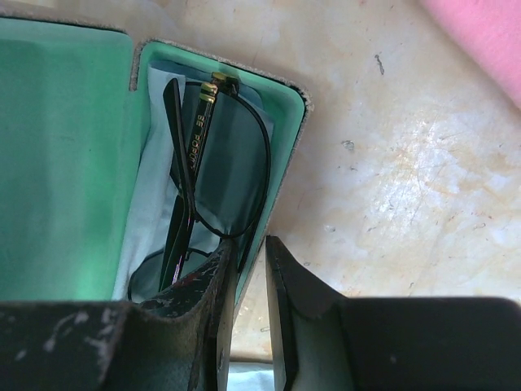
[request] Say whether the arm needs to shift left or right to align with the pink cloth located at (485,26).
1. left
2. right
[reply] 2
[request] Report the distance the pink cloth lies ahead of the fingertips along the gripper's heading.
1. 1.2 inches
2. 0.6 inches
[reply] 2
